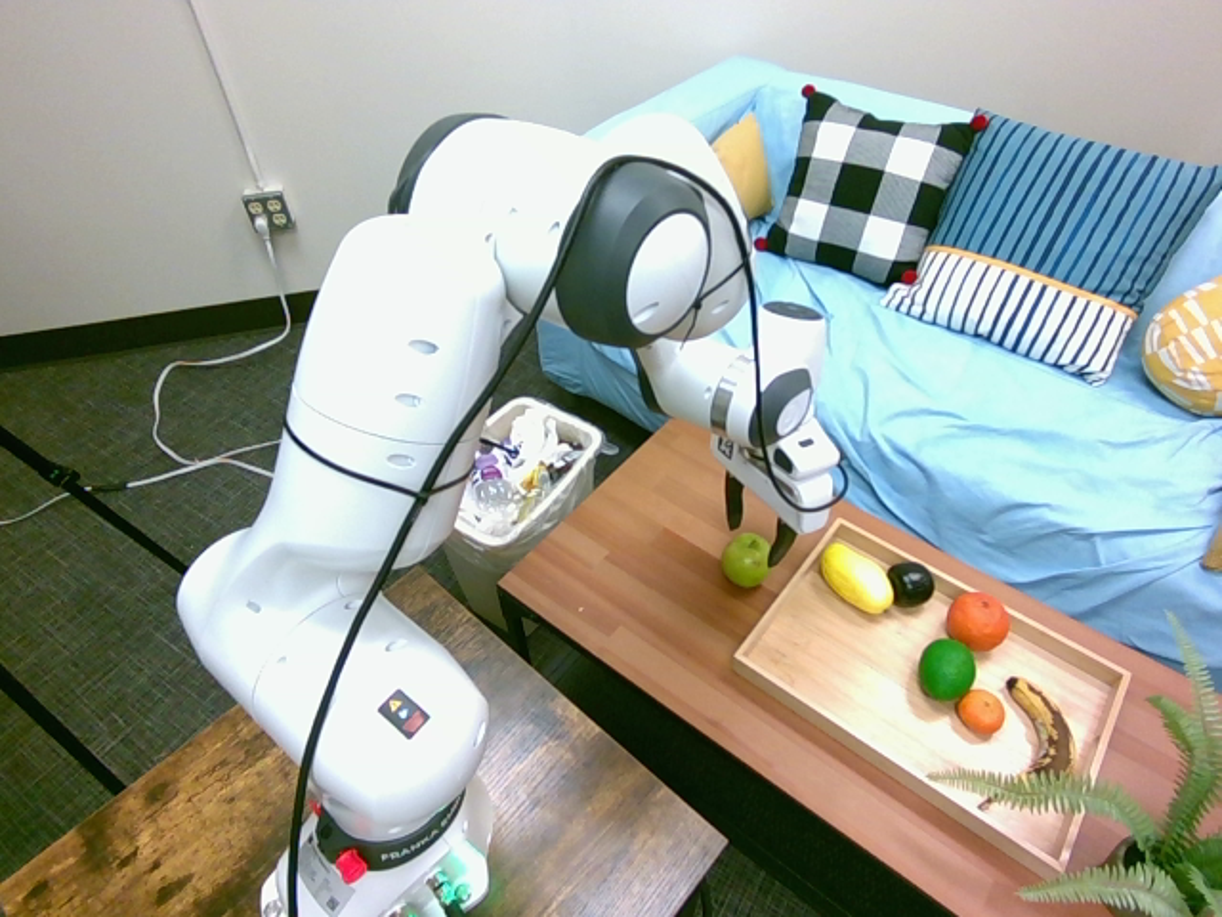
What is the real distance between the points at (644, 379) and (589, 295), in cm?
41.6
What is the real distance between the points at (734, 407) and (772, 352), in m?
0.073
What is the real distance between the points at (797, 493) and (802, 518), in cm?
3.0
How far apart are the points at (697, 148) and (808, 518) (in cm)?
50.1
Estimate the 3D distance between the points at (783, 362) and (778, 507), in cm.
21.3
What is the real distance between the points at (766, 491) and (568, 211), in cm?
60.0
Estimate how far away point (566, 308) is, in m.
0.432
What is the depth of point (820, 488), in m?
0.873
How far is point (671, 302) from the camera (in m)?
0.432
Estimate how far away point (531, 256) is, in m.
0.428
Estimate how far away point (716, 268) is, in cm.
55.6
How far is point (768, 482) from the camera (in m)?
0.933
